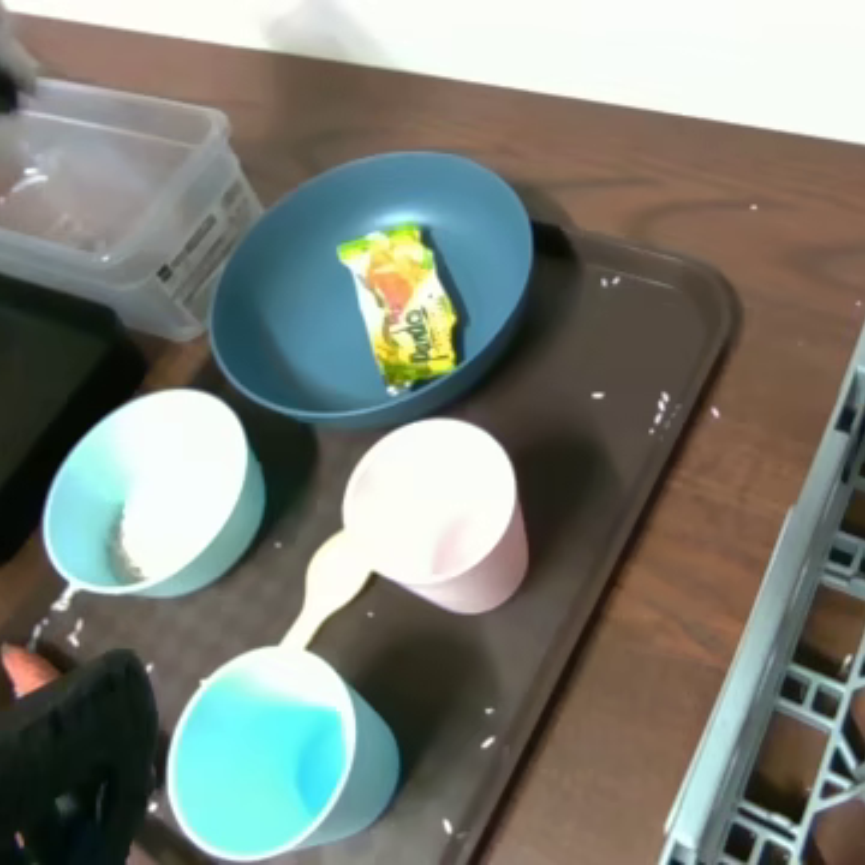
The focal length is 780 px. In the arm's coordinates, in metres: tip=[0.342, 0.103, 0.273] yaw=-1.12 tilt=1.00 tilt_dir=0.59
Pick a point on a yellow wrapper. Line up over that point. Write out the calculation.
Yellow wrapper: at (402, 299)
Where the gripper would land: (662, 858)
Error right in the image ≈ -0.125 m
Error up in the image ≈ 0.288 m
Image right, in the arm's axes = (cos(yaw), sin(yaw)) = (cos(-1.12), sin(-1.12)) = (0.436, -0.900)
Image up, in the arm's axes = (-sin(yaw), cos(yaw)) = (0.900, 0.436)
Move = error right · image right + error up · image up = -0.125 · (0.436, -0.900) + 0.288 · (0.900, 0.436) = (0.205, 0.238) m
Target = tip + move = (0.342, 0.103) + (0.205, 0.238) = (0.547, 0.341) m
Length of the move = √(0.205² + 0.238²) = 0.314 m
Lined up before the move (within 0.02 m)? 0.314 ≥ 0.02, so no
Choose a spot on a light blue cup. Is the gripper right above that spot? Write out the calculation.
Light blue cup: at (174, 436)
Where the gripper would land: (662, 858)
Error right in the image ≈ -0.265 m
Error up in the image ≈ 0.218 m
Image right, in the arm's axes = (cos(yaw), sin(yaw)) = (cos(-1.12), sin(-1.12)) = (0.436, -0.900)
Image up, in the arm's axes = (-sin(yaw), cos(yaw)) = (0.900, 0.436)
Move = error right · image right + error up · image up = -0.265 · (0.436, -0.900) + 0.218 · (0.900, 0.436) = (0.081, 0.334) m
Target = tip + move = (0.342, 0.103) + (0.081, 0.334) = (0.423, 0.437) m
Length of the move = √(0.081² + 0.334²) = 0.344 m
Lined up (within 0.02 m)? 0.344 ≥ 0.02, so no
